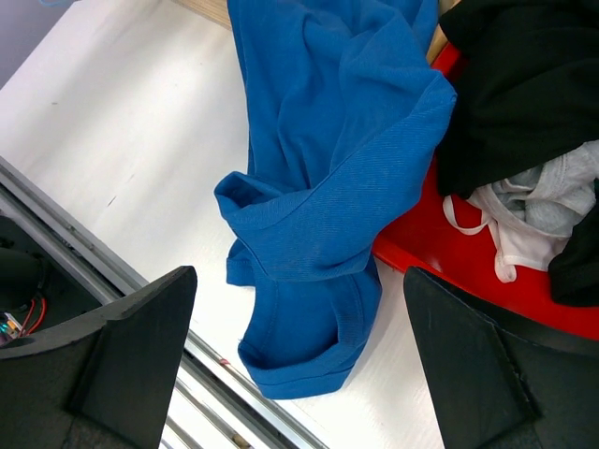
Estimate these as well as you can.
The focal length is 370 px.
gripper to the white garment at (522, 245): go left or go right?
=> right
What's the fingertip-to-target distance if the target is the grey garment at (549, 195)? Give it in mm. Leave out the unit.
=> 200
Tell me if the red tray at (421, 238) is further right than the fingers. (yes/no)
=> yes
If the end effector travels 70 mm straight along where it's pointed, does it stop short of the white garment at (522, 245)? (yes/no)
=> yes
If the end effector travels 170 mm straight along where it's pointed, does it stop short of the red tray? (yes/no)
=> no
